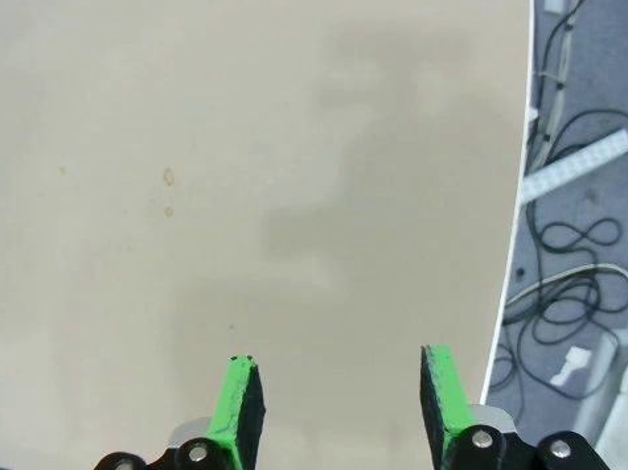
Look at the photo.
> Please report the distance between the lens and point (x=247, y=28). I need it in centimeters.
about 26.3 centimeters
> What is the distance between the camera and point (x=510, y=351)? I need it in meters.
about 1.300 meters
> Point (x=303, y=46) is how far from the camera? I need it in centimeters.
about 26.7 centimeters
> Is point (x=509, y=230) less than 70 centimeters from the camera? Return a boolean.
true
